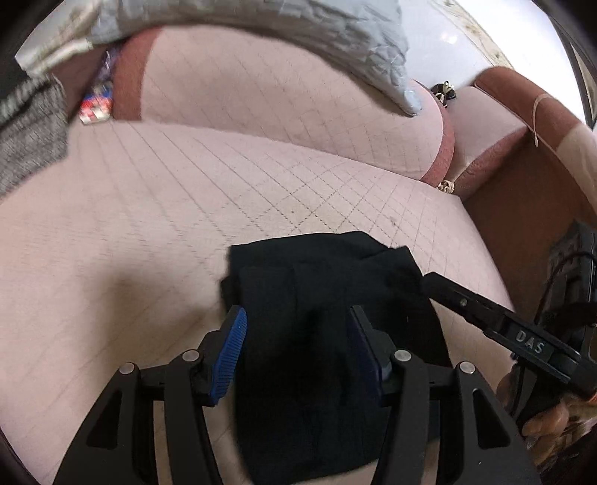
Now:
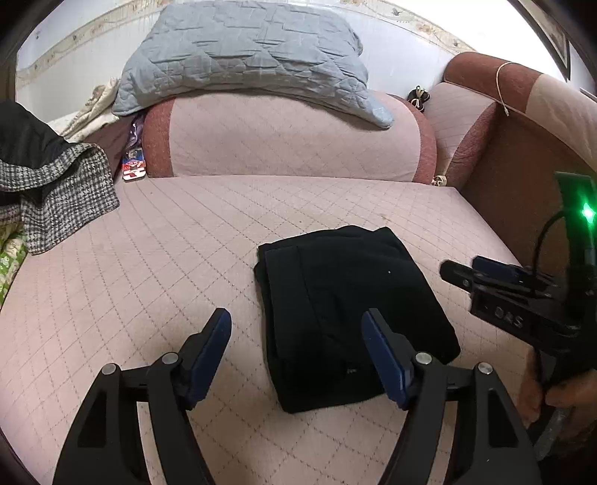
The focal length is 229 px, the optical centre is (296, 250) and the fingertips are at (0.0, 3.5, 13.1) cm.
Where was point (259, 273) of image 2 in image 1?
[225, 290]
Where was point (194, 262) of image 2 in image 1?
[136, 256]
